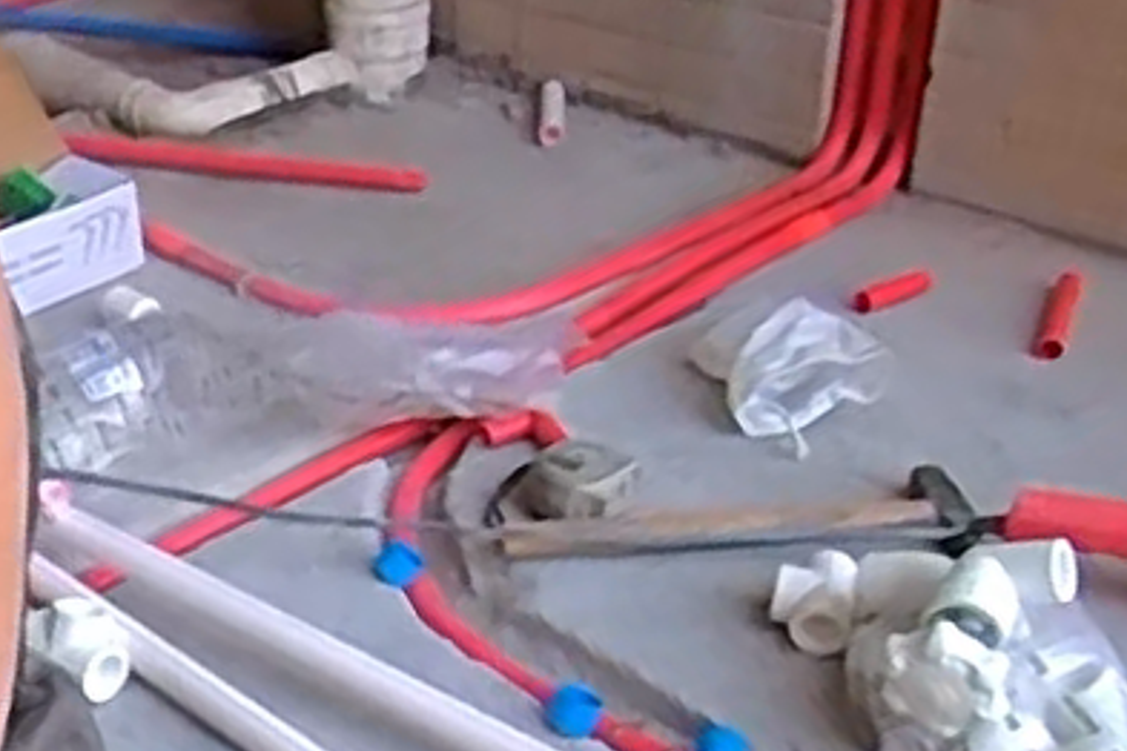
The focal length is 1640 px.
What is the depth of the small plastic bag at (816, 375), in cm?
120.8
